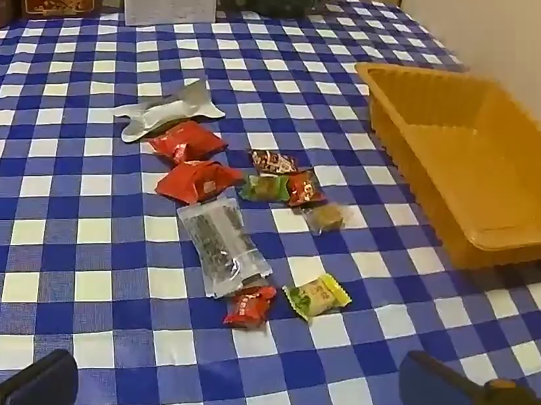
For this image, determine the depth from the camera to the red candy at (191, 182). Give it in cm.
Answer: 40.4 cm
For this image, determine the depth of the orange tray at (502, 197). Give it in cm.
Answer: 47.8 cm
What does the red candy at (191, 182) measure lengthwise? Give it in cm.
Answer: 6.9 cm
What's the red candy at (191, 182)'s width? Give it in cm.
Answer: 3.5 cm
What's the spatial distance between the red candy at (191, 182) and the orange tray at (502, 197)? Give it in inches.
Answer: 13.1 in
